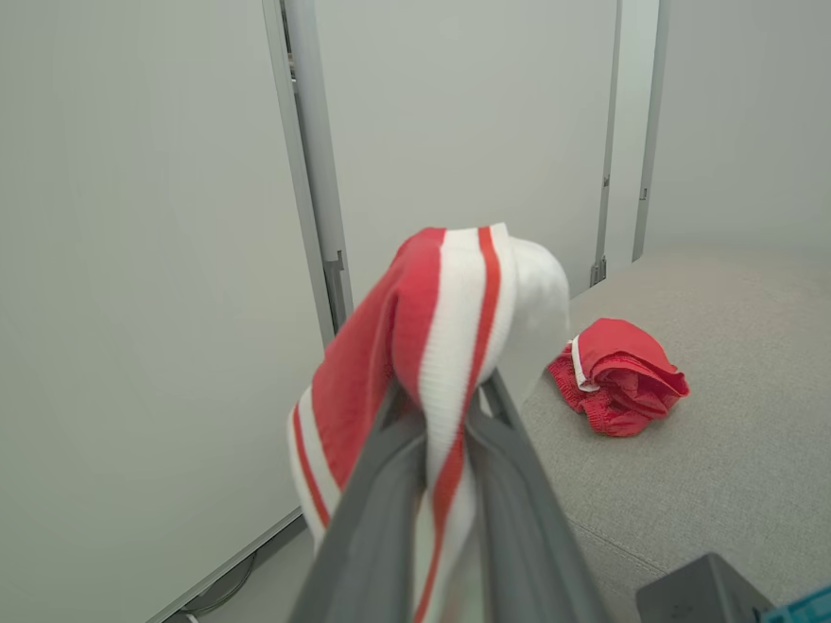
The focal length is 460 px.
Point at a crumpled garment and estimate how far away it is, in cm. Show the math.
Location: (618, 377)
Edges: (582, 414), (655, 340)
Apparent size = sqrt((655 - 582)^2 + (414 - 340)^2) = 104 px
Actual size ≈ 11.9 cm
Depth = focal length * actual size / apparent size = 460 * 11.9 / 104 = 52.6 cm
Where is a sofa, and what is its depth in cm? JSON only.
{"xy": [781, 398], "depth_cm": 54.4}
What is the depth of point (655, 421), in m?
0.518
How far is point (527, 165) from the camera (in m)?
1.130
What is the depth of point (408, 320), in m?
0.088
